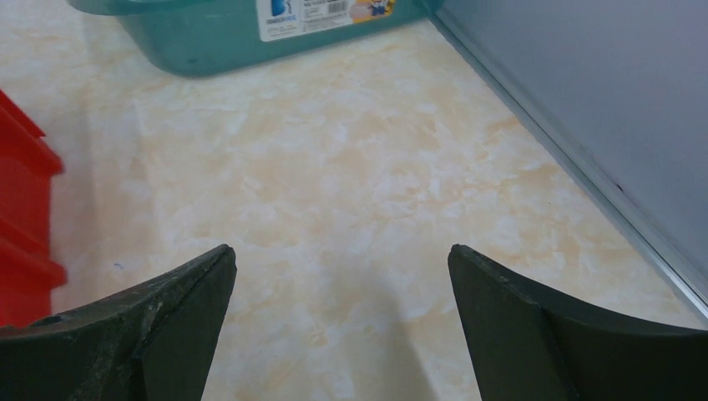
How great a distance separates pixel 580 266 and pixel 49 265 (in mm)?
312

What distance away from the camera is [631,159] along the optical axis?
10.92 inches

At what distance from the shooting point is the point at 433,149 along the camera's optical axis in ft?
0.902

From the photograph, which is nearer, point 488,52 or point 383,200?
point 383,200

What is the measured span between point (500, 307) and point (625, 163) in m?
0.250

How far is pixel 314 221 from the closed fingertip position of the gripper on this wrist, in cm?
9.2

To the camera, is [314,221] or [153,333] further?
[314,221]

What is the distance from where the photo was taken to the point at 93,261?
0.719ft

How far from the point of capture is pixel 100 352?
2.66 inches

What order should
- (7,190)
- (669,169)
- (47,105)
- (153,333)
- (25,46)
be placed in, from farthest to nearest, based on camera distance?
1. (25,46)
2. (47,105)
3. (669,169)
4. (7,190)
5. (153,333)

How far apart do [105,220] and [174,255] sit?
57 millimetres

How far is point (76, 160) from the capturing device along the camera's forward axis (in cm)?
26.1

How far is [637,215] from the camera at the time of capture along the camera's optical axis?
0.823 ft

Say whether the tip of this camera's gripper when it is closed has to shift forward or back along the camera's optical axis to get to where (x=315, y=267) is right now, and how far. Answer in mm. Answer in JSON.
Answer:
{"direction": "forward", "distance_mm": 71}

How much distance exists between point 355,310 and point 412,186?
0.096m

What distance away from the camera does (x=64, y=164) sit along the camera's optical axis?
0.848ft

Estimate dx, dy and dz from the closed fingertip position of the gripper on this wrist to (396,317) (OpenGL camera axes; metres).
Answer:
(0.028, -0.045, -0.056)

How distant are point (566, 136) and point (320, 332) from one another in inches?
9.64

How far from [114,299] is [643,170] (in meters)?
0.339

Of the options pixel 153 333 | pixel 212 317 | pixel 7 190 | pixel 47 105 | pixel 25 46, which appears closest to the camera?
pixel 153 333

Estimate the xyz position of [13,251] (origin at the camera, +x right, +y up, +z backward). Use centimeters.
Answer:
(-16.2, -2.3, -17.0)

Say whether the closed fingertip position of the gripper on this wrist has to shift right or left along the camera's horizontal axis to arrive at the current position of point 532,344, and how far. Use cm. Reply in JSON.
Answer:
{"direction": "right", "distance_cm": 4.6}

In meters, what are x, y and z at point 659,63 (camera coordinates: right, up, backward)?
(0.215, 0.099, -0.251)

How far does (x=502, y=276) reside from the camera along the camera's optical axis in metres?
0.107

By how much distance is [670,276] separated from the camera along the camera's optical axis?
225 millimetres

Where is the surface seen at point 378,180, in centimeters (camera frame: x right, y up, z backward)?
(1.7, 1.6, -25.8)

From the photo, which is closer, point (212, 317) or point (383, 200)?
point (212, 317)
